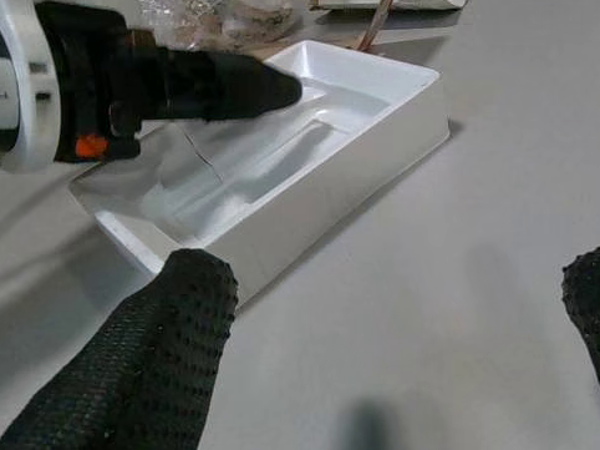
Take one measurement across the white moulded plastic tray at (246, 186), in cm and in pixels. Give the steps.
Actual span: about 15.1 cm
Opposite edges: (131, 257), (434, 71)
Apparent span = sqrt((434 - 131)^2 + (257 - 71)^2) = 356 px
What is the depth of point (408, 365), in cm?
16.4
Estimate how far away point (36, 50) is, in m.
0.166
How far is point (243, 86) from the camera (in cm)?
22.4
